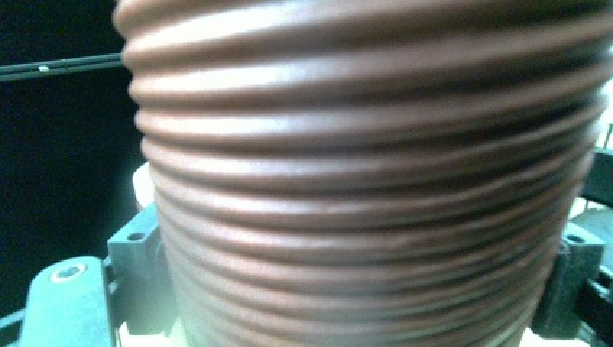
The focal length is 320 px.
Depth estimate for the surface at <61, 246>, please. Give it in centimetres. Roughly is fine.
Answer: I'd say 103 cm.
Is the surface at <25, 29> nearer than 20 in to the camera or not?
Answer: No
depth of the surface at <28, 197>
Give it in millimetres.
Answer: About 957 mm from the camera.
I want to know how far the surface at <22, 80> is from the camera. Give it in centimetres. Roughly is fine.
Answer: Roughly 91 cm.
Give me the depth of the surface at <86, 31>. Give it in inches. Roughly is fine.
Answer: The depth is 39 in.
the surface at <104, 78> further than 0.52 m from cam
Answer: Yes
